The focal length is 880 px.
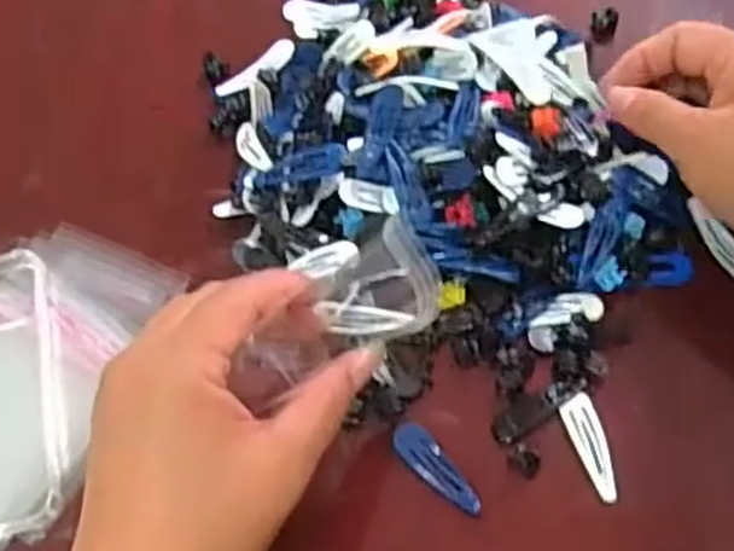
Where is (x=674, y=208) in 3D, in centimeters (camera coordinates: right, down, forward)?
(13.8, -3.0, 39.0)

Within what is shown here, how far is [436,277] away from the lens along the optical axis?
1.279ft

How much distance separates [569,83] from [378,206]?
10.8cm

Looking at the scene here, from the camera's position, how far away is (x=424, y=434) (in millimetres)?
365

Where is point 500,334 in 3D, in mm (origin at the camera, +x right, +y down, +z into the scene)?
(58, 26, 382)

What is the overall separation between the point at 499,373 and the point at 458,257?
0.178ft

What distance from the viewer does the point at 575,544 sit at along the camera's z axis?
13.63 inches

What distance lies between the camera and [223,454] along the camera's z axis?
28.9cm

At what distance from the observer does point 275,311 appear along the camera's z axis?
1.044ft

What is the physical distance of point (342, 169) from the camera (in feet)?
1.304

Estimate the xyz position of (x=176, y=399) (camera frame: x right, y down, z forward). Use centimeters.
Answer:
(-6.1, 4.0, 28.8)

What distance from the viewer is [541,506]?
13.90 inches

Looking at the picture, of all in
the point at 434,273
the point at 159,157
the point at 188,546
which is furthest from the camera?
the point at 159,157

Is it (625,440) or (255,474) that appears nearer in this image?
(255,474)

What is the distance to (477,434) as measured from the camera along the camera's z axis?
0.370 m

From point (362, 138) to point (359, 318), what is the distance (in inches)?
3.24

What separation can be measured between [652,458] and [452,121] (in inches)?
6.63

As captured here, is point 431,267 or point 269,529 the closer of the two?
point 269,529

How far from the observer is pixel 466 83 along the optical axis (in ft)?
1.340

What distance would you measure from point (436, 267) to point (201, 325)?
12.5 cm

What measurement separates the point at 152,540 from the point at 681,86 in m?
0.310

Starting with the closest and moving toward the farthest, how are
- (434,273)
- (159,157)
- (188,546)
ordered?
1. (188,546)
2. (434,273)
3. (159,157)

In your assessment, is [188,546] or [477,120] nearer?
[188,546]
